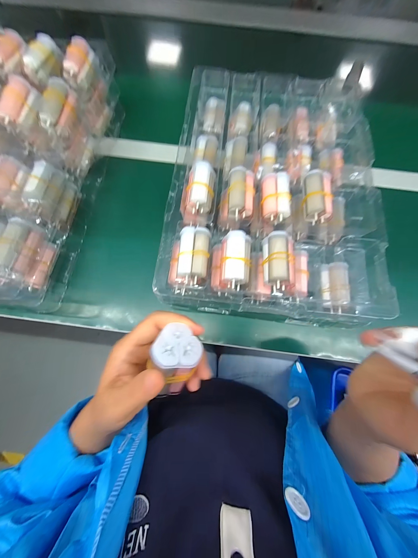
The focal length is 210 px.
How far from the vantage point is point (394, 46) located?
4.031 feet

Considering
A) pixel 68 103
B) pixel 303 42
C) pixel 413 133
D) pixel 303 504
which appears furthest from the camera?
pixel 413 133

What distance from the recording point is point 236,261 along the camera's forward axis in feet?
0.804

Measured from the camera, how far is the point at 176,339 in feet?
0.516

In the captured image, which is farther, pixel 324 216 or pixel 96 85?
pixel 96 85

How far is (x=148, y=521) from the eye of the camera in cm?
16.0

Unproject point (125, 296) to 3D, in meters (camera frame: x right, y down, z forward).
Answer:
(-0.173, 0.036, 0.429)

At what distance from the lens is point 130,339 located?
17.5 centimetres

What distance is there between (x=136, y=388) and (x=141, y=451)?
0.107 meters

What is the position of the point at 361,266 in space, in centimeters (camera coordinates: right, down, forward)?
(20.6, -1.7, 28.1)

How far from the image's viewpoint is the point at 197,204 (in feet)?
0.898

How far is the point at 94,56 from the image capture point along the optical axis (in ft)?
1.031

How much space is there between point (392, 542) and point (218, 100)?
0.561m

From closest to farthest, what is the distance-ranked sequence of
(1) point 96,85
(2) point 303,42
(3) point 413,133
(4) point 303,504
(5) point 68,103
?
(4) point 303,504, (5) point 68,103, (1) point 96,85, (2) point 303,42, (3) point 413,133

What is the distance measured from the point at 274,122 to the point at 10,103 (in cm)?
37.9

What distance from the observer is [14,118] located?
0.860 ft

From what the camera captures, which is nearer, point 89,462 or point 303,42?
point 89,462

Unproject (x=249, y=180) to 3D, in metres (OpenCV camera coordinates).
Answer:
(0.054, -0.134, 0.280)

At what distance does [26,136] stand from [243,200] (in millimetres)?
305

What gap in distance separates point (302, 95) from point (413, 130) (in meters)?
1.514

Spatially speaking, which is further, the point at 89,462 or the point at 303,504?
the point at 89,462

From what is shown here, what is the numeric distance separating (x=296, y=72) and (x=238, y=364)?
5.077ft

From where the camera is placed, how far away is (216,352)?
484 mm
